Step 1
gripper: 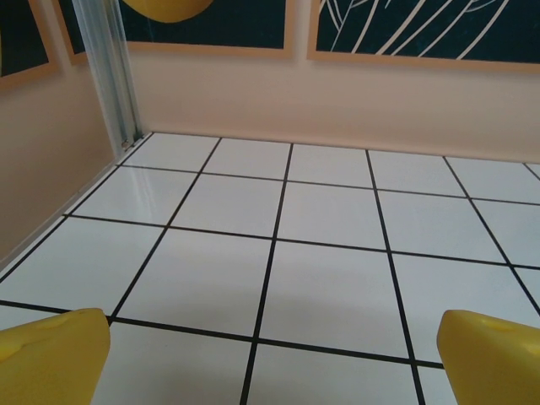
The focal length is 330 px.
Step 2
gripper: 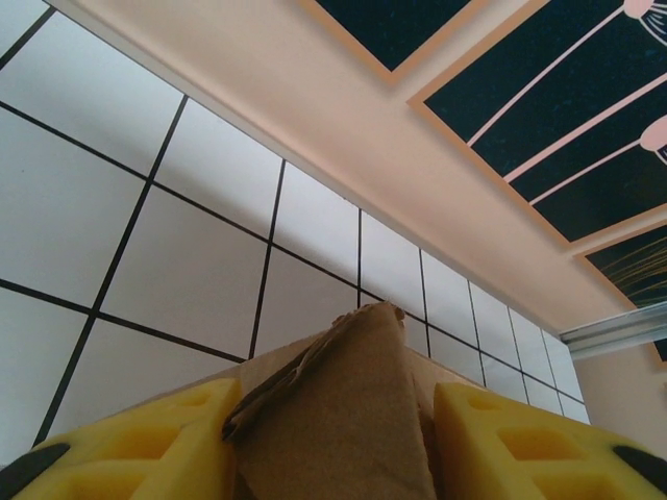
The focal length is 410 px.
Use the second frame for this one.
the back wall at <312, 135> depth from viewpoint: 40.9 cm
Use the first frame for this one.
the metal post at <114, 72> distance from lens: 44.9 cm
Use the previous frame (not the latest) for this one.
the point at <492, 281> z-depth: 26.1 cm
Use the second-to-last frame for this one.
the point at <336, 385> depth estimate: 19.3 cm
